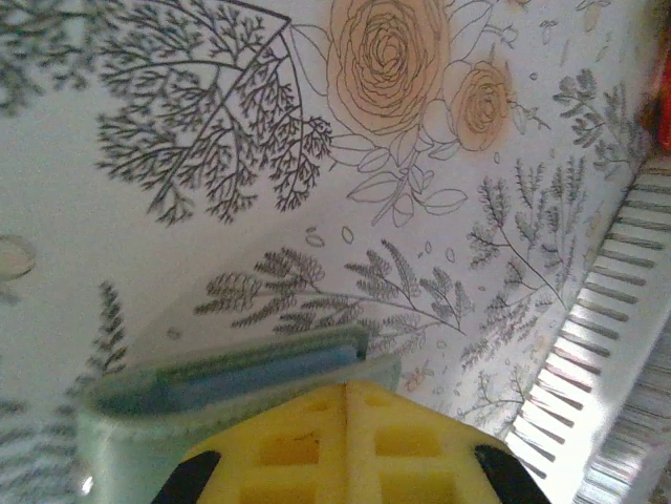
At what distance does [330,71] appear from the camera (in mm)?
92

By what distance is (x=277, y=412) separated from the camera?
77 mm

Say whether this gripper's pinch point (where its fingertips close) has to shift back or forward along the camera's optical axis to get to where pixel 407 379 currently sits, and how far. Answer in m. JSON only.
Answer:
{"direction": "forward", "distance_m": 0.056}

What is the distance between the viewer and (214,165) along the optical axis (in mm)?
83

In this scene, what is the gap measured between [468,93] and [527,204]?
0.061 metres

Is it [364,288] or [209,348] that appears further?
[364,288]

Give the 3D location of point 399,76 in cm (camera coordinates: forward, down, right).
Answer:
(10.4, -4.5, 1.6)

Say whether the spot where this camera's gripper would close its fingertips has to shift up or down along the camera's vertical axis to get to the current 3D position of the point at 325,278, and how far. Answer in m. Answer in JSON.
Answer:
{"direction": "up", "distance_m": 0.027}

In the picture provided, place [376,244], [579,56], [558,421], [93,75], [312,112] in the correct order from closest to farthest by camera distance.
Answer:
[93,75], [312,112], [376,244], [579,56], [558,421]

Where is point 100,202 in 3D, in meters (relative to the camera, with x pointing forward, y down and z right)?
(0.073, -0.009, -0.043)

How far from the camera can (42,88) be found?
2.50 inches

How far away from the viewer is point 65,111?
0.066 metres

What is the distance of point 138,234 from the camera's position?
79 millimetres

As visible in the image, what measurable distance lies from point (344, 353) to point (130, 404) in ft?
0.180

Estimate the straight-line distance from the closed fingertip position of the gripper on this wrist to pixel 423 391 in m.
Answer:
0.074

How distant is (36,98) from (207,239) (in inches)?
1.48

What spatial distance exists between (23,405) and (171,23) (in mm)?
75

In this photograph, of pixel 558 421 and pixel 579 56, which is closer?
pixel 579 56

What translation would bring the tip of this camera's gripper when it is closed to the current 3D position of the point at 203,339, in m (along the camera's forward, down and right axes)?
(0.001, -0.014, -0.033)

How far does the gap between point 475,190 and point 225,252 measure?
0.290 feet

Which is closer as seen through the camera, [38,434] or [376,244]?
[38,434]

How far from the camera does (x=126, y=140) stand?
7.3 centimetres

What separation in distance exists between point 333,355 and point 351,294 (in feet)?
0.059

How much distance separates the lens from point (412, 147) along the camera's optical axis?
0.115 m

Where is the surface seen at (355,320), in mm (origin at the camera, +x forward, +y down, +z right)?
(123, 20, 5)

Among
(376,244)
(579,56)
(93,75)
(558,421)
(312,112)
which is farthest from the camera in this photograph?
(558,421)

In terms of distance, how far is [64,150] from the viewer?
68 millimetres
